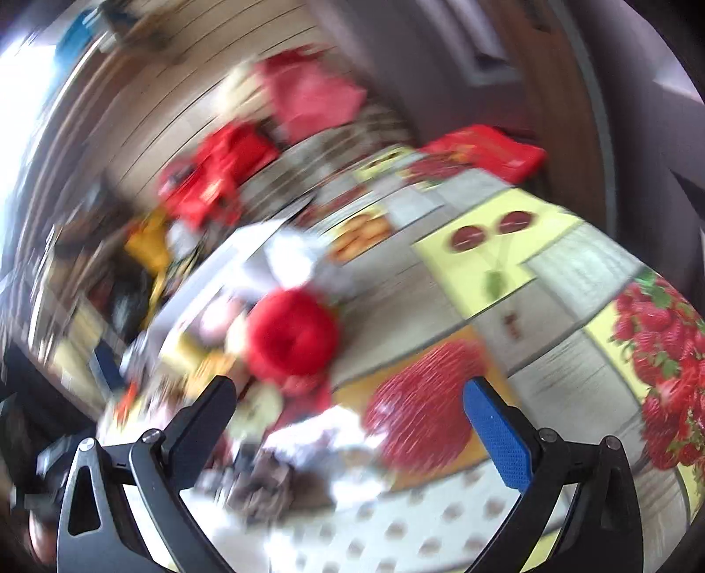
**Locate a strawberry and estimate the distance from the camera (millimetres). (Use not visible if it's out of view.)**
<291, 335>, 172mm

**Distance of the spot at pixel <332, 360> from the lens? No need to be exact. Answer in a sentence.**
The spot at pixel <332, 360> sits about 203mm away.

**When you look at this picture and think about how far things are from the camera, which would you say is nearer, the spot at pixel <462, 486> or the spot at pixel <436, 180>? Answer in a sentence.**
That would be the spot at pixel <462, 486>.

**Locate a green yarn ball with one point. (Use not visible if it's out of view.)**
not visible

